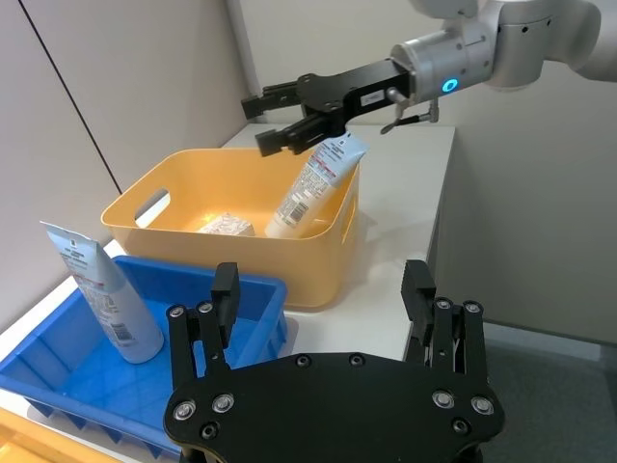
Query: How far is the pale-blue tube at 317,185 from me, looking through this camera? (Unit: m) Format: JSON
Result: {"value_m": 0.428}
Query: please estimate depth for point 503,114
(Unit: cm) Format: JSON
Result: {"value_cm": 77.9}
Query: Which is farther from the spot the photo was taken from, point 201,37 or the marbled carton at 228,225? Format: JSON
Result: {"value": "point 201,37"}
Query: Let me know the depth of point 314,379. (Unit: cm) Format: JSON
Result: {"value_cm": 11.7}
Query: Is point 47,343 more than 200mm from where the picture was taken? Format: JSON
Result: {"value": true}
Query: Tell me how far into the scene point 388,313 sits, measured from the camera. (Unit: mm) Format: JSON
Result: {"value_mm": 440}
